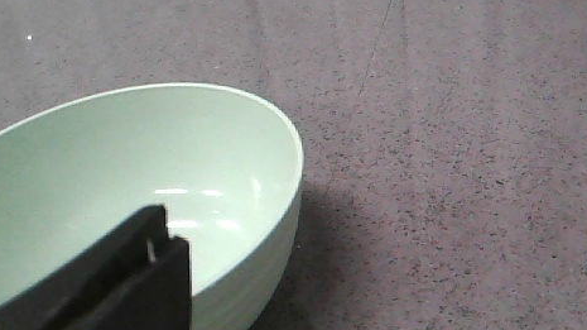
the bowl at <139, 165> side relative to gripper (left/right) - left
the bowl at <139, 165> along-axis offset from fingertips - 26.3 cm
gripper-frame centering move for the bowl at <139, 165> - left: 15.8 cm and down: 12.8 cm
